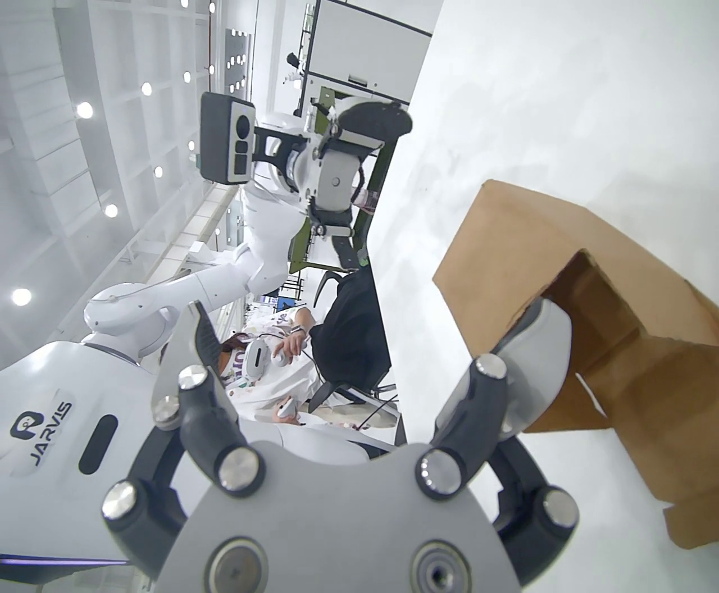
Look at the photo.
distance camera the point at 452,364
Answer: 30.7 centimetres.
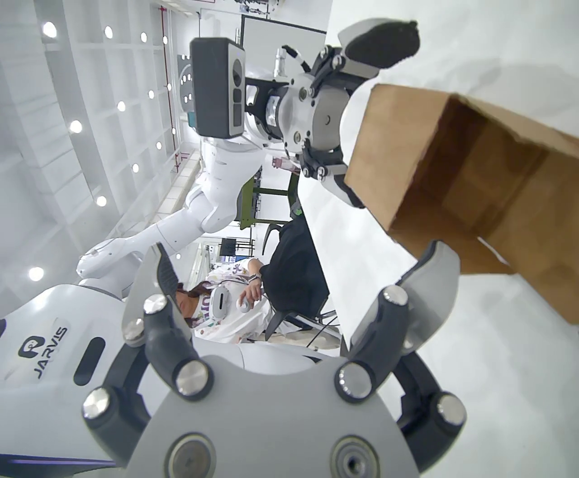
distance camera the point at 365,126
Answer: 17.0 centimetres.
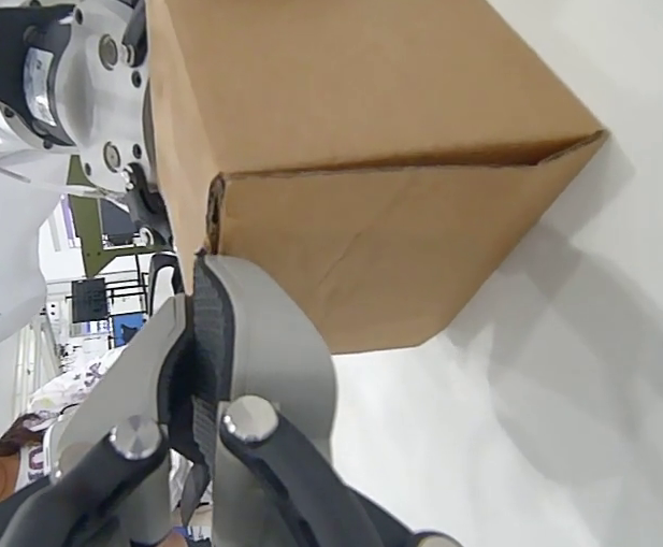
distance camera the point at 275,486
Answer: 7.7 centimetres.
